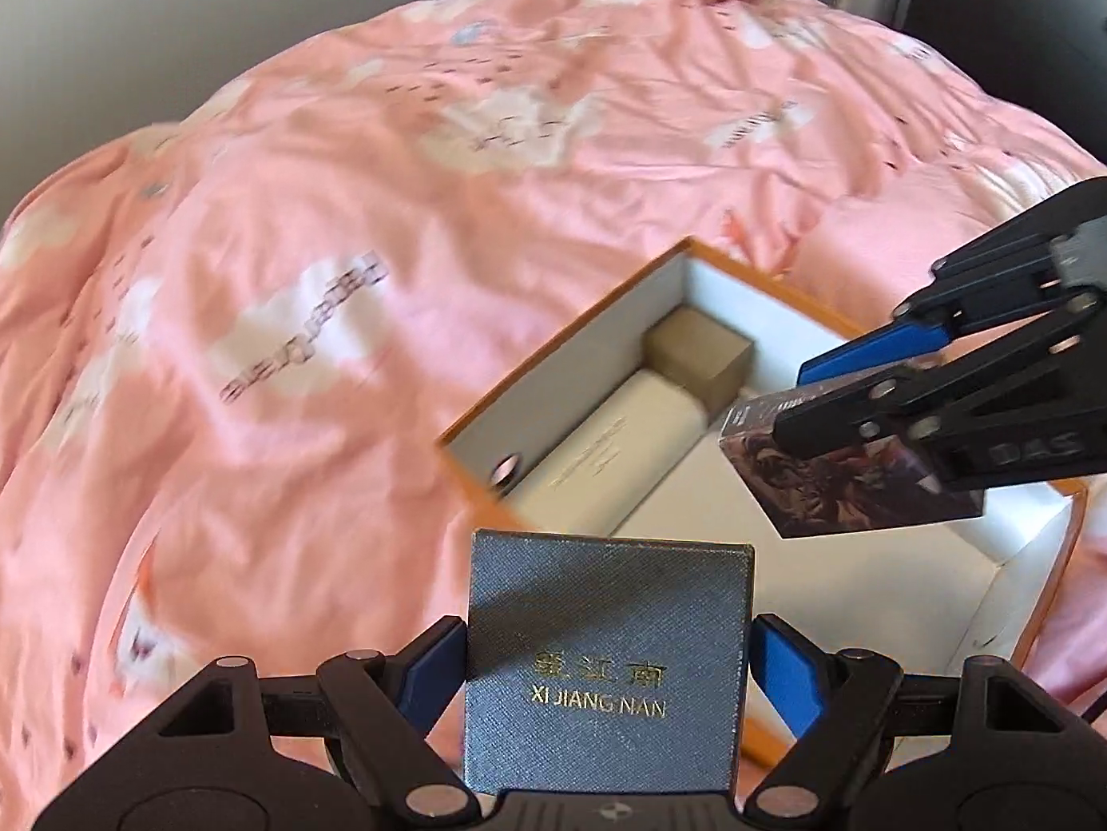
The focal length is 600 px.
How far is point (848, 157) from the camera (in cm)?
50.9
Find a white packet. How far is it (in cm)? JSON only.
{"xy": [604, 447], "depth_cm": 38.4}
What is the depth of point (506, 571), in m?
0.140
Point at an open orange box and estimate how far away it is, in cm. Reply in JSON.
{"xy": [484, 411], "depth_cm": 30.3}
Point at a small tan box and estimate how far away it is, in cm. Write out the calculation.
Location: (703, 351)
Endpoints: (658, 322), (742, 387)
Span in the image = √((742 − 658)² + (387 − 322)²) = 106 px
True span ≈ 7.4 cm
Depth = focal length × true span ÷ span in the image = 600 × 7.4 ÷ 106 = 41.9 cm
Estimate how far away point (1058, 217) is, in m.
0.130
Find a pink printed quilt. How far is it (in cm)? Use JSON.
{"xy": [332, 232], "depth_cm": 41.9}
